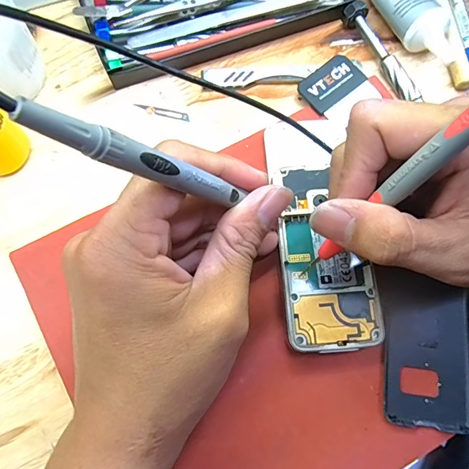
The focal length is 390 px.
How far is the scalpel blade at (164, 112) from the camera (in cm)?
25.0
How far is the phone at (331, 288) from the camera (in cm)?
20.7
